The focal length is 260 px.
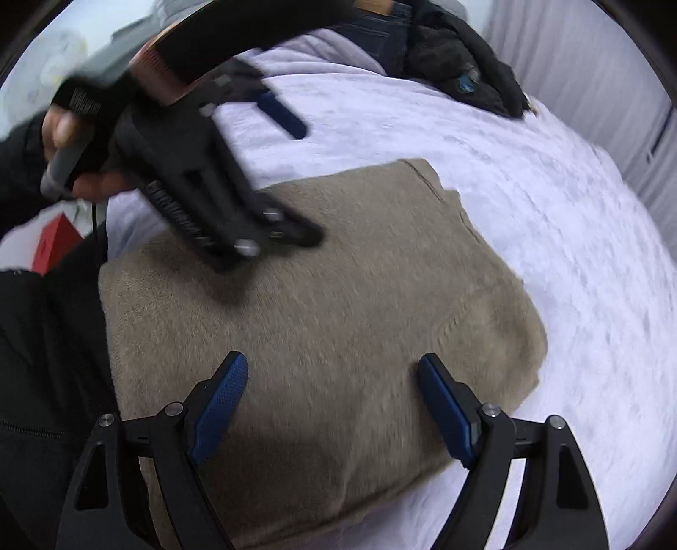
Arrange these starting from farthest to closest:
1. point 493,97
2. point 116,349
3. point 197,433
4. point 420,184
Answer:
point 493,97, point 420,184, point 116,349, point 197,433

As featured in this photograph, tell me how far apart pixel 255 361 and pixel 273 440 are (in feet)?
0.126

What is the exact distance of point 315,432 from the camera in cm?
10.3

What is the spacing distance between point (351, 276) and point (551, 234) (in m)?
0.306

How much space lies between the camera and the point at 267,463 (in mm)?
95

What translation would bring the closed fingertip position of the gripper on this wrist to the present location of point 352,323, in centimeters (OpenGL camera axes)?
(1.0, 2.0, -0.2)

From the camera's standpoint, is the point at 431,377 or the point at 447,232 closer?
the point at 431,377

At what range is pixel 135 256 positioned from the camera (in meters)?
0.147

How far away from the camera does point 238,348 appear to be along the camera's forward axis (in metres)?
0.121

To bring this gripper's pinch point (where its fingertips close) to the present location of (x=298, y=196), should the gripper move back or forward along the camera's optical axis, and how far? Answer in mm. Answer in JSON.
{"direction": "forward", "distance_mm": 44}

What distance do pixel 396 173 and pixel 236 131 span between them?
22.3 centimetres

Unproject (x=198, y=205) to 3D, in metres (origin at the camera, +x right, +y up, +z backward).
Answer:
(-0.052, 0.033, -0.089)

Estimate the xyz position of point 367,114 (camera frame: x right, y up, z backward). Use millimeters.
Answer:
(58, 280, -344)

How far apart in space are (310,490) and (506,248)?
10.66 inches

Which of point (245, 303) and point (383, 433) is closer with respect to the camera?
point (383, 433)

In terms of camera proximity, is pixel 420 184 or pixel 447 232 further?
pixel 420 184

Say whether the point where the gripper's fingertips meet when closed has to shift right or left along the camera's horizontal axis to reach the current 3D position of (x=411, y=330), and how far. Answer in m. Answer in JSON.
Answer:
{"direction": "right", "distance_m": 0.040}

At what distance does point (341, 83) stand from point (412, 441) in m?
0.592

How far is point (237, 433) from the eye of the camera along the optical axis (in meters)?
0.099

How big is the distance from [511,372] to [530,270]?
15.7 centimetres

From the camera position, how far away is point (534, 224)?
252 mm

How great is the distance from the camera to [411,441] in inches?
3.98

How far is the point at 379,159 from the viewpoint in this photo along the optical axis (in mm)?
276

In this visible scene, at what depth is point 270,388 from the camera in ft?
0.367

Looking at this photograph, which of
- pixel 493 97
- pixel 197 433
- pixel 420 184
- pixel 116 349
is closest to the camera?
pixel 197 433

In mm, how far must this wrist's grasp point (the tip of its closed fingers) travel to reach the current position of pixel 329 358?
9

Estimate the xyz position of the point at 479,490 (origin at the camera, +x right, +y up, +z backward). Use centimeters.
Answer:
(3.3, -4.5, -3.9)
